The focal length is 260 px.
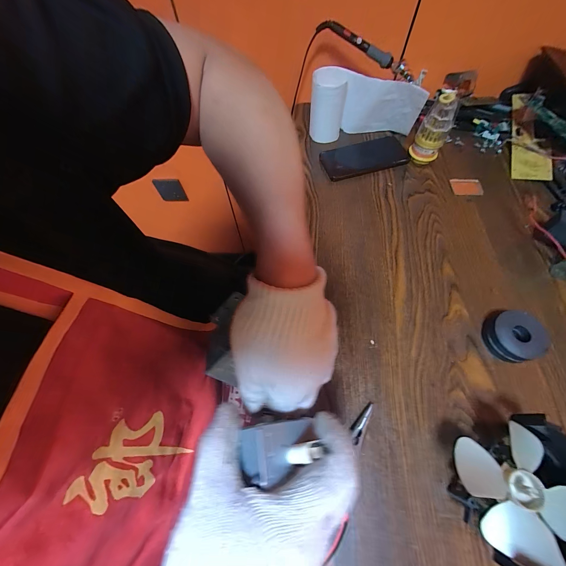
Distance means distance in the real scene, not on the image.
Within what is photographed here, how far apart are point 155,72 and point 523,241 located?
20.64 inches

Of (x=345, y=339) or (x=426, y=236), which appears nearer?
(x=345, y=339)

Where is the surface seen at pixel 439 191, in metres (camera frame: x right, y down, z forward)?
(0.276, -0.161, 0.449)

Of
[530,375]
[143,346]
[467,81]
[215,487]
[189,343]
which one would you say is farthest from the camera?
[467,81]

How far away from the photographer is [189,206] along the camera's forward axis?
92.6 centimetres

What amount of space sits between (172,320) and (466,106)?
634 millimetres

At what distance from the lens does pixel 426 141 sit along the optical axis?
1.425 ft

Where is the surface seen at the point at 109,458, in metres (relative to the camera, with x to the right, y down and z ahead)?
(-0.132, 0.134, 0.194)

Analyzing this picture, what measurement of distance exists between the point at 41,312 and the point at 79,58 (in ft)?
0.540

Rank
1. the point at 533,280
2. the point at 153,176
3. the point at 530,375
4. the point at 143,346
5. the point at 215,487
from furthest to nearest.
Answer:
the point at 153,176 → the point at 533,280 → the point at 530,375 → the point at 143,346 → the point at 215,487

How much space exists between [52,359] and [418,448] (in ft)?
1.170

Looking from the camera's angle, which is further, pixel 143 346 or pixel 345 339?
pixel 345 339

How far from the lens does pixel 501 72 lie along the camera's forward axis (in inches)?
18.55

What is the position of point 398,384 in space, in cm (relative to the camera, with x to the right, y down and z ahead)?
(14.7, 12.9, 32.4)

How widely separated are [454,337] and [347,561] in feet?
0.913

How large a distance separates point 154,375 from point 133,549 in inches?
5.47

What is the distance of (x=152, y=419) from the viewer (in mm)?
230

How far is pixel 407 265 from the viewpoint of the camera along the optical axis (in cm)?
39.2

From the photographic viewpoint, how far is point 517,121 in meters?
0.474

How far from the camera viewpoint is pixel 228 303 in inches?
11.15

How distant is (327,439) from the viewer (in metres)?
0.183

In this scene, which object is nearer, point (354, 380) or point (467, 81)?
point (354, 380)

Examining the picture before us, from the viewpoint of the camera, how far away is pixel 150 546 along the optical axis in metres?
0.227
